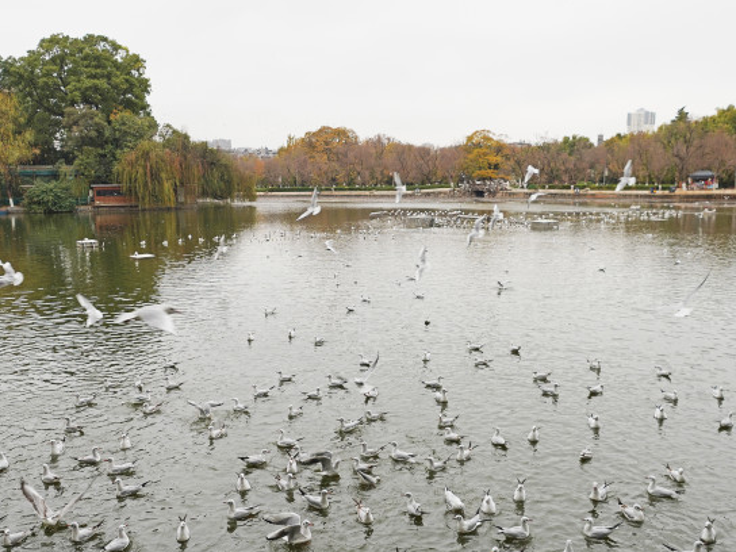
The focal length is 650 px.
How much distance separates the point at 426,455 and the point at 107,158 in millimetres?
67370

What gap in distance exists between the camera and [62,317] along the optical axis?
24829 millimetres

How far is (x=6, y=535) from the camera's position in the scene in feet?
33.6

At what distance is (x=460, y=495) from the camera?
11656 mm

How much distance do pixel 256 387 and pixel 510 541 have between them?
27.9 feet

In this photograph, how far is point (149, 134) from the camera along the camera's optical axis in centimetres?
7446

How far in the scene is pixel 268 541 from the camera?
1045cm

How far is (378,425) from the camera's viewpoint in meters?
14.6

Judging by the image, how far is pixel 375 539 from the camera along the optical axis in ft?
34.2

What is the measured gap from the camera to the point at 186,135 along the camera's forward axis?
238ft

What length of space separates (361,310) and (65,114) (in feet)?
206

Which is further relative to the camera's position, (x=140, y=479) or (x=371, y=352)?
(x=371, y=352)

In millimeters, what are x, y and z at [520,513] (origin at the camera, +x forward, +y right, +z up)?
(11083, 2615, -4103)

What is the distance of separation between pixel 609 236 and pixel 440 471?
41.8 meters

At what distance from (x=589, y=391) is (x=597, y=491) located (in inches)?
213

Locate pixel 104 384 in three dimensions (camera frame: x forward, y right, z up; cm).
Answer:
(1725, -706, -294)

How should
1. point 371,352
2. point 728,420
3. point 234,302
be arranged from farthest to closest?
1. point 234,302
2. point 371,352
3. point 728,420

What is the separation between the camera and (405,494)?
11710mm

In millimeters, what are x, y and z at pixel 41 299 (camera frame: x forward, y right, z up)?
(27779, -14077, -1058)

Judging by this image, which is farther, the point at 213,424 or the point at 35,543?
the point at 213,424

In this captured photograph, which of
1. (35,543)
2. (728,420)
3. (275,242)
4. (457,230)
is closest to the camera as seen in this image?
(35,543)

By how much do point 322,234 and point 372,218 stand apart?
56.2 feet

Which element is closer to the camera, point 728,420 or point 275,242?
point 728,420
